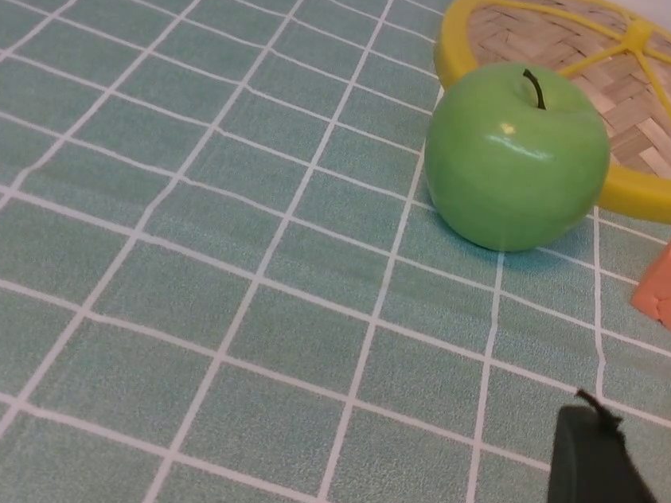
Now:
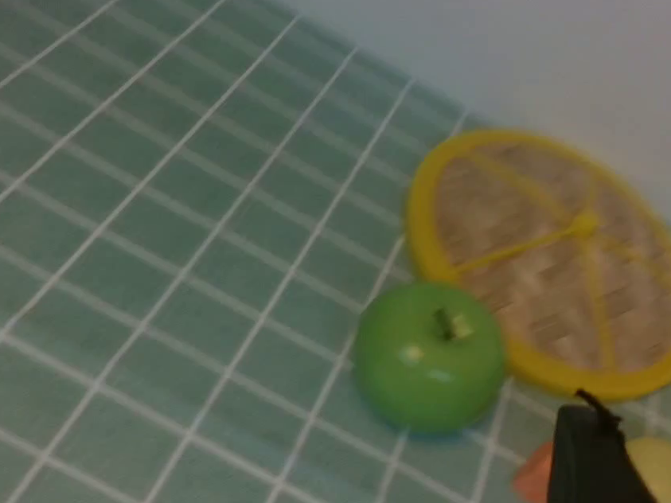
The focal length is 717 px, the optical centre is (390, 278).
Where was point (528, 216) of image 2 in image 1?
[574, 47]
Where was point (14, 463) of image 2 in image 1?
[47, 321]
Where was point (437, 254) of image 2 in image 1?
hidden
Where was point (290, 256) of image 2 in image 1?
[326, 111]
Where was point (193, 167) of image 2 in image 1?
[200, 35]
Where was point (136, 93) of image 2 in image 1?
out of view
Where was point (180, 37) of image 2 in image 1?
out of view
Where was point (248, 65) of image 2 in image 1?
out of view
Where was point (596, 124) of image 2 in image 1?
out of view
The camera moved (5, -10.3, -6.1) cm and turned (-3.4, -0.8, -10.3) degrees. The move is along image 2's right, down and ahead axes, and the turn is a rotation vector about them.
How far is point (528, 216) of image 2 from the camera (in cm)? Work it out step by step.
In image 1: (574, 47)
Lens distortion: small
Without the rotation = (574, 47) rotated by (3.4, 0.8, 10.3) degrees = (632, 37)
Disparity in y = 37 − 216 = -179 px
Pixels from centre = 37 − 278 = -241 px
Depth = (focal length × move down − pixels from centre × move ahead) ÷ disparity = (717 × (-10.3) − (-241) × (-6.1)) ÷ (-179) = (-7385.1 − 1470.1) ÷ (-179) = -8855.2 ÷ (-179) = 49.5 cm
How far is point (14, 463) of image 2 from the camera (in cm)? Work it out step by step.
In image 1: (47, 321)
Lens distortion: small
Without the rotation = (47, 321) rotated by (3.4, 0.8, 10.3) degrees = (61, 218)
Disparity in y = 218 − 463 = -245 px
Pixels from centre = 218 − 278 = -60 px
Depth = (focal length × move down − pixels from centre × move ahead) ÷ disparity = (717 × (-10.3) − (-60) × (-6.1)) ÷ (-245) = (-7385.1 − 366) ÷ (-245) = -7751.1 ÷ (-245) = 31.6 cm
